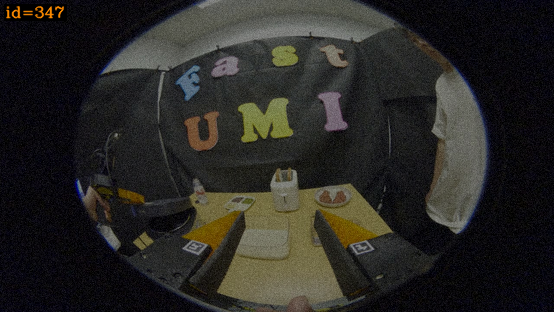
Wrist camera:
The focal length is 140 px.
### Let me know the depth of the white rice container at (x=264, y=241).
About 42.0 cm.

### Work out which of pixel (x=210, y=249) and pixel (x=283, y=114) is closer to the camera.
Pixel (x=210, y=249).

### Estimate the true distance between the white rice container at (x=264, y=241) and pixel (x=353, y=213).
About 40.1 cm.

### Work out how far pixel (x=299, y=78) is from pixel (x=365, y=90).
About 52.4 cm.

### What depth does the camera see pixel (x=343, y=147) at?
About 89.4 cm.

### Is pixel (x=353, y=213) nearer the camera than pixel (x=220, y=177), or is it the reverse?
Pixel (x=353, y=213).

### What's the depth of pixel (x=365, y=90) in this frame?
About 80.1 cm.

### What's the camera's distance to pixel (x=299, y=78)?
About 84.9 cm.

